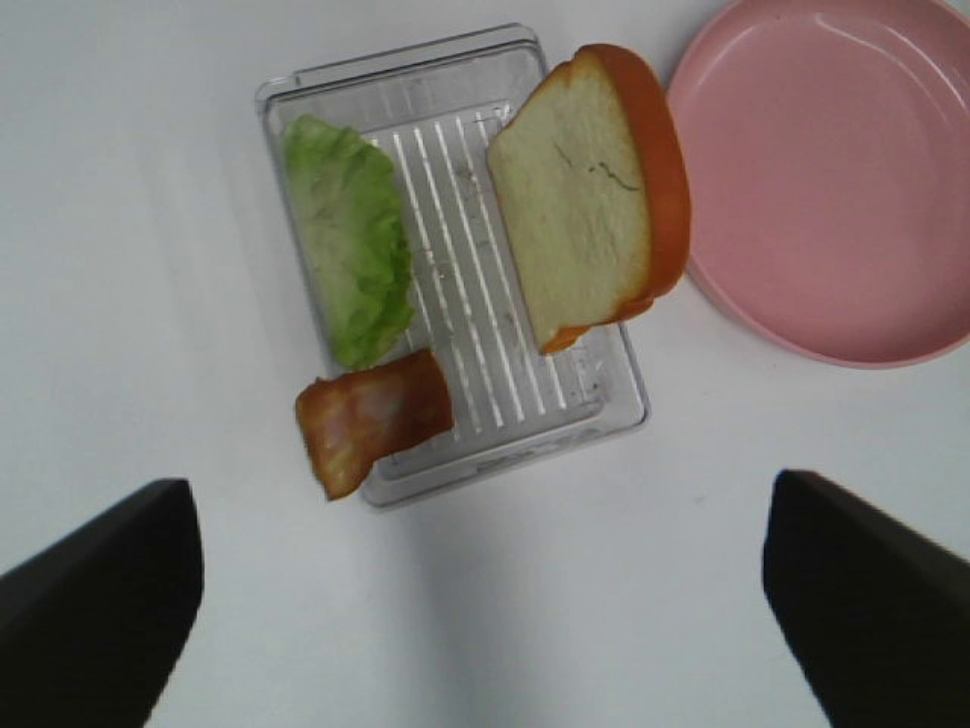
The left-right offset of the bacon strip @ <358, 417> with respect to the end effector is 5 centimetres to the left.
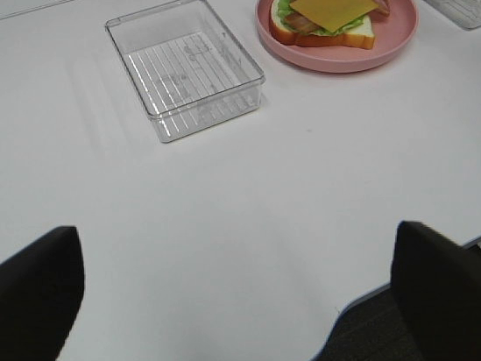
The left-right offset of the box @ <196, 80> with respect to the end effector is 4 centimetres to the left.
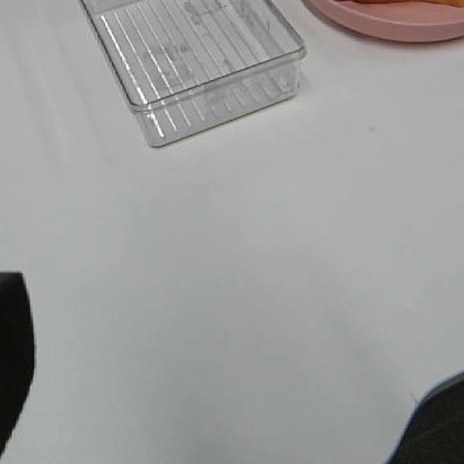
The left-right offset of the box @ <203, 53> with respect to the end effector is 4 centimetres to the left.
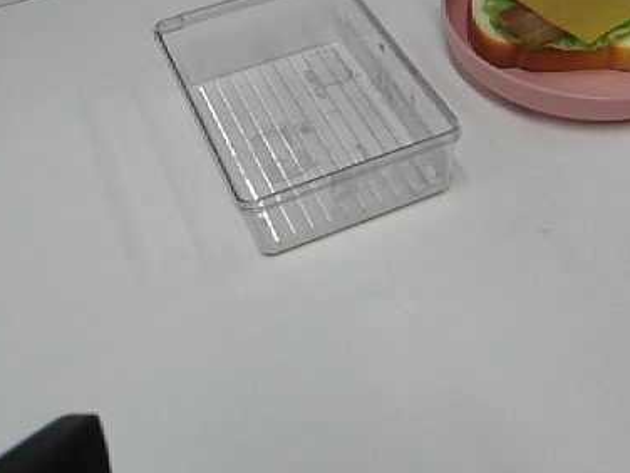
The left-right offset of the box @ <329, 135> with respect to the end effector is 4 centimetres to the left.
